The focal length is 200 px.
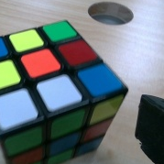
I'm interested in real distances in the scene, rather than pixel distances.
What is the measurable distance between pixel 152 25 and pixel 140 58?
5.9cm

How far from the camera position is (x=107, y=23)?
0.745ft

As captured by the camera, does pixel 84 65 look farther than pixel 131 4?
No

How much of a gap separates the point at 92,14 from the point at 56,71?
0.165 meters

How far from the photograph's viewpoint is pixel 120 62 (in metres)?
0.184

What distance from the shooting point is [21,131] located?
70mm

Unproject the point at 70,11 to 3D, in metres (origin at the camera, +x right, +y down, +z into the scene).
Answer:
(-0.014, -0.080, 0.232)

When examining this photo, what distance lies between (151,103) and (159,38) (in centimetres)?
14.3

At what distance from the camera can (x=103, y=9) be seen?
0.244 m

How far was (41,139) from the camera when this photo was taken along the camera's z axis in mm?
82

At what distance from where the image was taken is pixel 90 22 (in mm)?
221

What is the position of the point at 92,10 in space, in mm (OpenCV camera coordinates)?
(10, -82, 241)

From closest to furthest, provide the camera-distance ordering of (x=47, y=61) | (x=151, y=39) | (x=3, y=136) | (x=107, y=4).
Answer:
(x=3, y=136), (x=47, y=61), (x=151, y=39), (x=107, y=4)

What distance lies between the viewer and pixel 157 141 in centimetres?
8.6

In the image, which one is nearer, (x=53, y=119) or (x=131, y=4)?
(x=53, y=119)

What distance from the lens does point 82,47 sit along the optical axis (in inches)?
3.98

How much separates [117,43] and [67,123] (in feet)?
0.446
